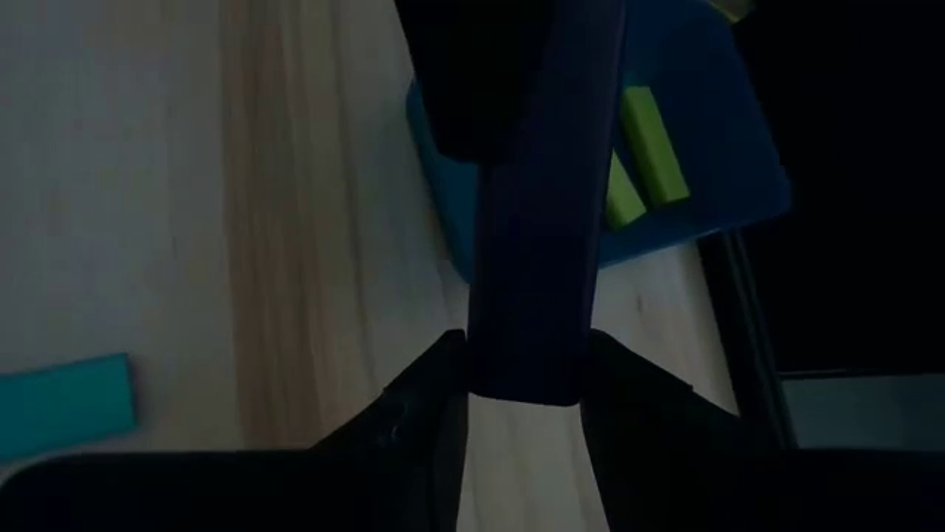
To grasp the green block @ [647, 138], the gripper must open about 2.3 cm.
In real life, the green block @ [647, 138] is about 7.5 cm long.
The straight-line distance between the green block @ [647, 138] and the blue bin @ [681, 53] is 5.1 cm.
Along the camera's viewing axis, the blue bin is 28.3 cm out.
